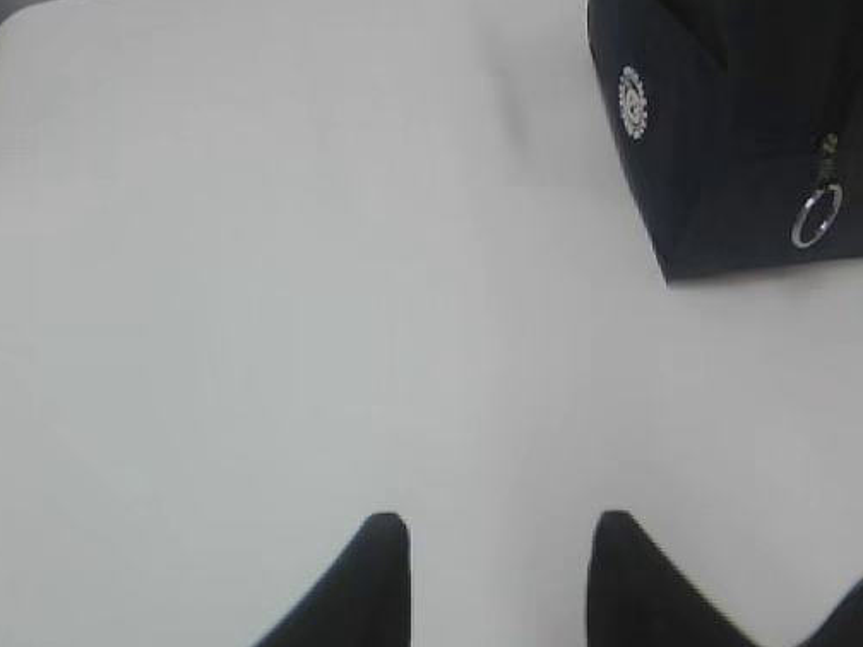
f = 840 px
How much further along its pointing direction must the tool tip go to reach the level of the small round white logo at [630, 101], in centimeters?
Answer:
24.3 cm
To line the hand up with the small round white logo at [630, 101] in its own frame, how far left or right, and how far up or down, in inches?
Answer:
right 2.2 in / up 1.8 in
